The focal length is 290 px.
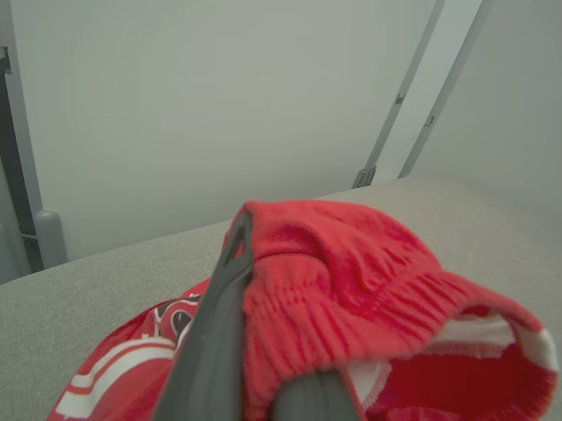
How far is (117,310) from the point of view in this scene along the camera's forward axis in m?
0.219

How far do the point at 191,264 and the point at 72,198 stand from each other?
342 mm

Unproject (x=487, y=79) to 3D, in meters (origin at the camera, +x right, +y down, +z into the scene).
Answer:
(0.564, -0.359, 0.801)

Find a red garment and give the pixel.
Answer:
[355,281]

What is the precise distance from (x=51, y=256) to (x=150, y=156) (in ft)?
0.852

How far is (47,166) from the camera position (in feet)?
1.371

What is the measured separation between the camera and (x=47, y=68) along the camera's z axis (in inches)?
13.94

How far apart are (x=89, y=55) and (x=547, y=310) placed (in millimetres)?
663

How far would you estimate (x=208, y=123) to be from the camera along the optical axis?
0.570 metres

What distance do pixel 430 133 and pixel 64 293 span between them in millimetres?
1029

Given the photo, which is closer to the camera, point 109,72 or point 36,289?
point 36,289

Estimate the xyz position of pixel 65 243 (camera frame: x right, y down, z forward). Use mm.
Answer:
(-400, 62, 496)

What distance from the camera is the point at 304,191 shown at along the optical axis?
3.067 feet

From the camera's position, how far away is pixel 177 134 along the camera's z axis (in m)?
0.537

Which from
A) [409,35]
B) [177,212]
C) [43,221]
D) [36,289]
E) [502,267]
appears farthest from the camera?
[409,35]

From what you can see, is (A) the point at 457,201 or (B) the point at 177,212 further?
(B) the point at 177,212

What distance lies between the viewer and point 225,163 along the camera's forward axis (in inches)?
25.82

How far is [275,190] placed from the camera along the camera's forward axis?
842 millimetres
